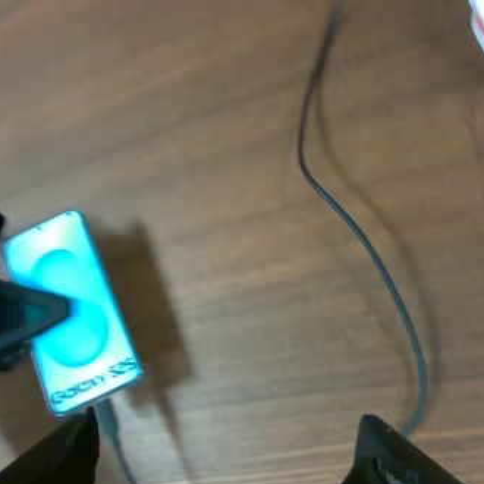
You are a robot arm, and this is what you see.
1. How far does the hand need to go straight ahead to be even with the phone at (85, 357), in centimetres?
20.6 centimetres.
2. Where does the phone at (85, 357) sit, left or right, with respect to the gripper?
Left, that's it.
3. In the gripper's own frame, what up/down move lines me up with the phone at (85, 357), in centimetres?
Go 12.9 centimetres down.
